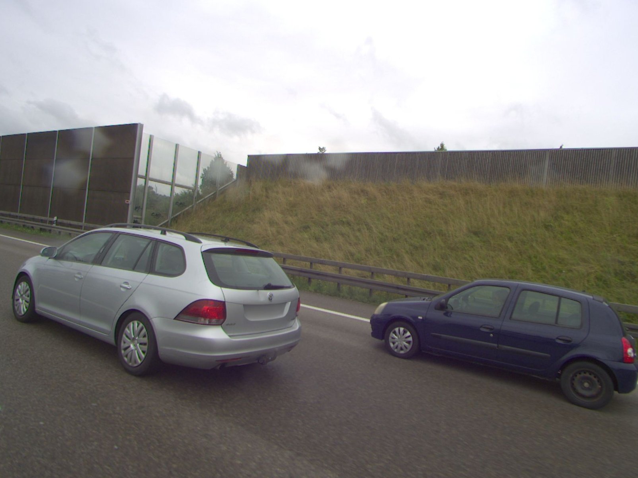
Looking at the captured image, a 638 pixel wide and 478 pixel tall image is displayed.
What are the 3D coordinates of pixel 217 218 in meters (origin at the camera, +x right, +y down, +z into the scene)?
(-6.79, -1.28, 26.74)

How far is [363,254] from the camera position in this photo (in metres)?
19.5

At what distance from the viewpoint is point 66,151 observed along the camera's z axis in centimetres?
2834

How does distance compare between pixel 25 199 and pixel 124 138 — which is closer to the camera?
pixel 124 138

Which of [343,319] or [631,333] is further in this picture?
[343,319]

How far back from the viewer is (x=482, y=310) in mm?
5506

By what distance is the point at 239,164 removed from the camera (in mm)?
33267

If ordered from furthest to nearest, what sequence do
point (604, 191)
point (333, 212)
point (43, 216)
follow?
point (43, 216) → point (333, 212) → point (604, 191)

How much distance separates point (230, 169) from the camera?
1565 inches

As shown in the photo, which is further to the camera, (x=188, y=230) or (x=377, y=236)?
(x=188, y=230)

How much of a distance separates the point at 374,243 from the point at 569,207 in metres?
9.62

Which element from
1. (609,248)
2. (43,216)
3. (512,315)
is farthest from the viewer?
(43,216)

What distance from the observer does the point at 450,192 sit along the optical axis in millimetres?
22603

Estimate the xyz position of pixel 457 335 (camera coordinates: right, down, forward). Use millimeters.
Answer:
(2008, 1340, 5584)

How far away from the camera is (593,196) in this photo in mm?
18885

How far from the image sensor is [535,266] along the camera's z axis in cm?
1594

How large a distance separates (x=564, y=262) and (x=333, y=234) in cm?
1116

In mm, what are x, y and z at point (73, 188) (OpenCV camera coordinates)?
(-16761, -3286, 27565)

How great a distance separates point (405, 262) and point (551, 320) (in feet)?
43.0

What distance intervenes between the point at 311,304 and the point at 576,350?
12.2ft

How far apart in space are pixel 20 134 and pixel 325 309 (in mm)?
38759

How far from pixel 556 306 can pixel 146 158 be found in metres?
26.6

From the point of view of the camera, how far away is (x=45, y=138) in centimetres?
3008
